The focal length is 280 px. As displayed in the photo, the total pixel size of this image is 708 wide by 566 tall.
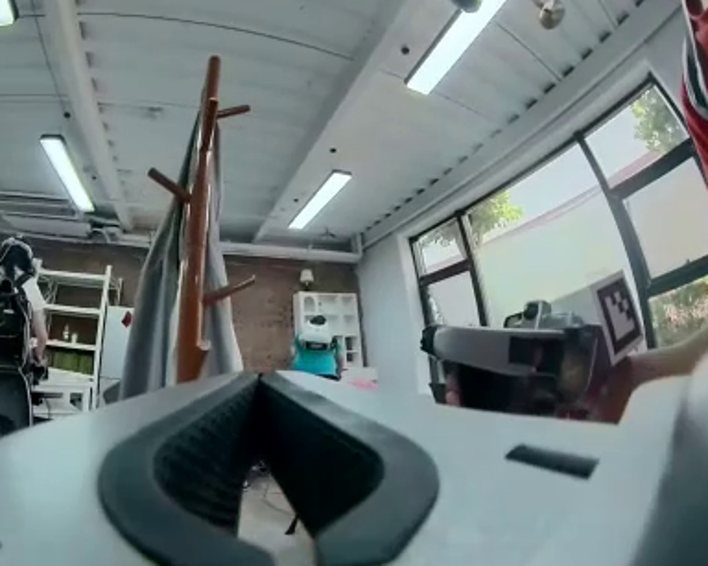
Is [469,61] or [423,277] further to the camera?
[423,277]

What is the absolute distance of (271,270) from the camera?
410.2cm

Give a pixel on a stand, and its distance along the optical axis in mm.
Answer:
(198, 255), 360 mm

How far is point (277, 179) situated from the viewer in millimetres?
2836

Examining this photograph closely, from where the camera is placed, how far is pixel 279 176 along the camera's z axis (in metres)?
2.762

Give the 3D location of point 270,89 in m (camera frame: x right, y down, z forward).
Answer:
(-0.534, -1.416, 1.670)

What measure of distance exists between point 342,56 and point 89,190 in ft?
10.005

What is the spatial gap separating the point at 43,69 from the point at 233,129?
5.229 ft

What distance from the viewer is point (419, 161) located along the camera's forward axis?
9.795 ft

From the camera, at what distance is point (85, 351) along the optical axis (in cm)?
212.0

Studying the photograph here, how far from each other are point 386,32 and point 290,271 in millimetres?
3475

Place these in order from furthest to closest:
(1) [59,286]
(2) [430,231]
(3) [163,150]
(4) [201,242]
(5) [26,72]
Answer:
(2) [430,231]
(1) [59,286]
(3) [163,150]
(5) [26,72]
(4) [201,242]

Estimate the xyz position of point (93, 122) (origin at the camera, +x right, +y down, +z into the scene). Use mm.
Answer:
(-1898, -1207, 1253)

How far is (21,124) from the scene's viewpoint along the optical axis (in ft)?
3.202

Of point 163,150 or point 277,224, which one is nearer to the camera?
point 163,150

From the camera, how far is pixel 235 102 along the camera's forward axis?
169.0 cm

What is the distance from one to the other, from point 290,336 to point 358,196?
2.217 metres

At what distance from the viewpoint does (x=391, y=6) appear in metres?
1.202
